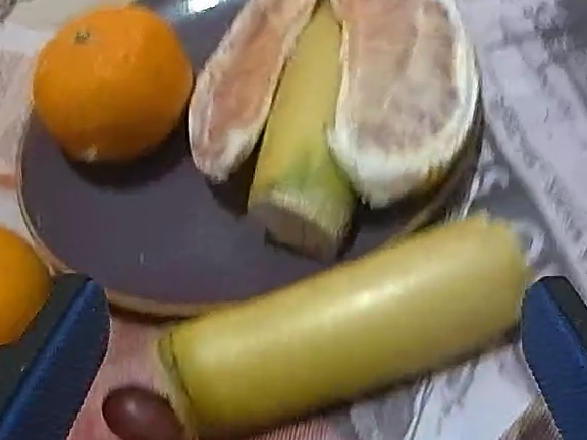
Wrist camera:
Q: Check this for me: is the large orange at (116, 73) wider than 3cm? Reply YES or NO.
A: YES
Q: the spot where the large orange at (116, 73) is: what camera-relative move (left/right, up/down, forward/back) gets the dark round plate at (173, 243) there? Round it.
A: left: 2cm, then up: 6cm, then back: 0cm
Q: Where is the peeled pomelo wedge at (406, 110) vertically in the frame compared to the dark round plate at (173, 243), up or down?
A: up
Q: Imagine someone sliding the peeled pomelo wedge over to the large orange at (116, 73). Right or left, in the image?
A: left
